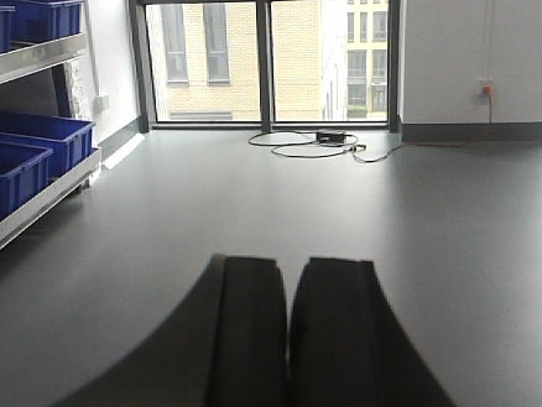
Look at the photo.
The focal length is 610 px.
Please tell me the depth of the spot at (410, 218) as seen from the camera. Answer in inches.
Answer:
About 94.4in from the camera.
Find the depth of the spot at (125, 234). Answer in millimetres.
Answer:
About 2367mm from the camera.
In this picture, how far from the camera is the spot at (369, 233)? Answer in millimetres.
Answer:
Depth: 2289mm.
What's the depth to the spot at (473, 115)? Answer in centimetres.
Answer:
It's 329.2cm away.
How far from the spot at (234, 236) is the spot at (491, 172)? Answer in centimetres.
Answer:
I'd say 131.5cm.
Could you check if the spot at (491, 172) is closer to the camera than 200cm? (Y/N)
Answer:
N
